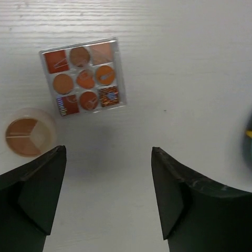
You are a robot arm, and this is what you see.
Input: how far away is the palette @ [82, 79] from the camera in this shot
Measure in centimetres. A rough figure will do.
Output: 20cm
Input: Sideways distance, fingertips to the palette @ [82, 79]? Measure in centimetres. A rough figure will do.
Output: 3cm left
